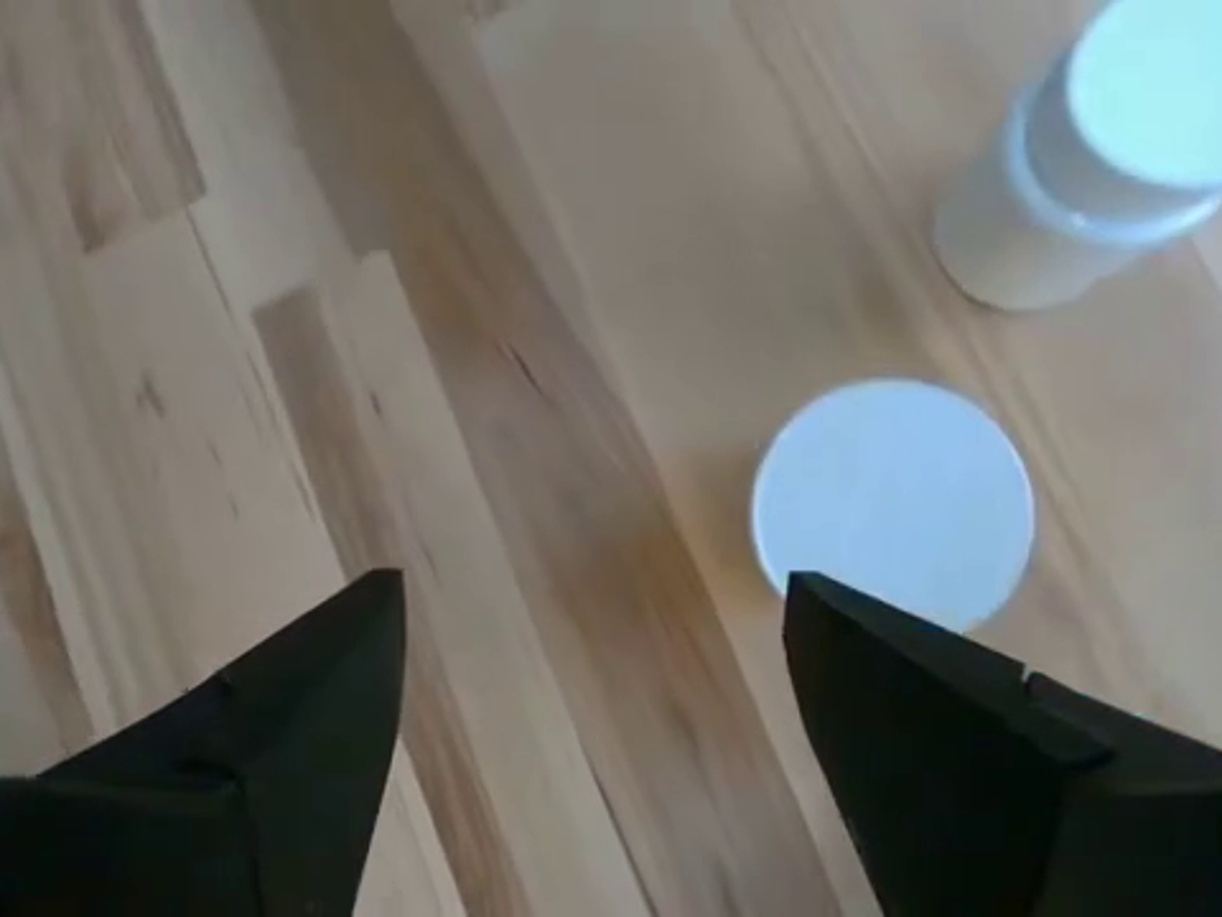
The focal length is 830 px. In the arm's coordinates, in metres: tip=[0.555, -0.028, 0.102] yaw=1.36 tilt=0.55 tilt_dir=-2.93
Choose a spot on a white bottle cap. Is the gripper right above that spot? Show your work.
White bottle cap: pixel (892, 505)
Spot straight below the gripper: (668, 591)
Error right in the image ≈ 0.041 m
Error up in the image ≈ 0.014 m
Image right, in the arm's axes = (cos(yaw), sin(yaw)) = (cos(1.36), sin(1.36)) = (0.209, 0.978)
Image up, in the arm's axes = (-sin(yaw), cos(yaw)) = (-0.978, 0.209)
Move = error right × image right + error up × image up = 0.041 × (0.209, 0.978) + 0.014 × (-0.978, 0.209) = (-0.005, 0.043) m
Goal = tip + move = (0.555, -0.028) + (-0.005, 0.043) = (0.550, 0.015) m
Length of the move = √((-0.005)² + 0.043²) = 0.043 m
Lined up (within 0.02 m)? 0.043 ≥ 0.02, so no
